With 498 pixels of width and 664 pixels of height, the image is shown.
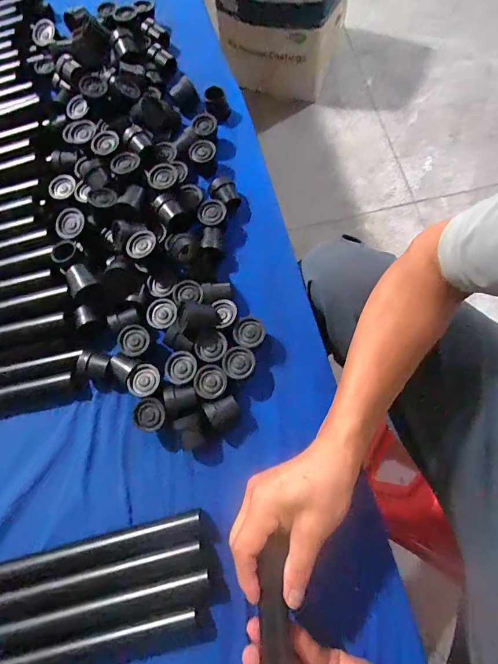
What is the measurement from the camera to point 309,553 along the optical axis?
290 millimetres

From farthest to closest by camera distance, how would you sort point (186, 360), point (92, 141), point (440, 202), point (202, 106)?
point (440, 202) → point (202, 106) → point (92, 141) → point (186, 360)

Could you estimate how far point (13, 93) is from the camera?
510 mm

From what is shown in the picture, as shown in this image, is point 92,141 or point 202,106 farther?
point 202,106

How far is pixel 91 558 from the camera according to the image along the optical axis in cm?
35.8

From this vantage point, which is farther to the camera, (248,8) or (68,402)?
(248,8)

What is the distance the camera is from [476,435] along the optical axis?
0.429m

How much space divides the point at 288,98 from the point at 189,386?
4.237 feet

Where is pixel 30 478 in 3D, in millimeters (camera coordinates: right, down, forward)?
(-244, 164, 408)

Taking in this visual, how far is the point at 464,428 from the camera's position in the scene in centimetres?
43.3

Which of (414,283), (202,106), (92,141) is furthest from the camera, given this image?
(202,106)

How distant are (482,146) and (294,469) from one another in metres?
1.364

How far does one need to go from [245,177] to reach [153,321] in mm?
229

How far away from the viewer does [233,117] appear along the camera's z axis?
0.513 meters

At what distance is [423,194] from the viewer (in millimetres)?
1245

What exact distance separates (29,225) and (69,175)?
8.8 cm

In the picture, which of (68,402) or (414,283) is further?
(68,402)

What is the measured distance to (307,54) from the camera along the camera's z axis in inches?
43.21

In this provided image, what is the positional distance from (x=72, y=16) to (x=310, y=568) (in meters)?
0.780

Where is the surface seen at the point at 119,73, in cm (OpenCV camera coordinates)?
(-17.4, -34.7, 49.1)

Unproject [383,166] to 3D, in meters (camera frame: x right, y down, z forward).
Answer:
(0.464, -0.570, 1.258)

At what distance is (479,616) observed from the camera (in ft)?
1.381

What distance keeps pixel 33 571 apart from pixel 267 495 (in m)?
0.259
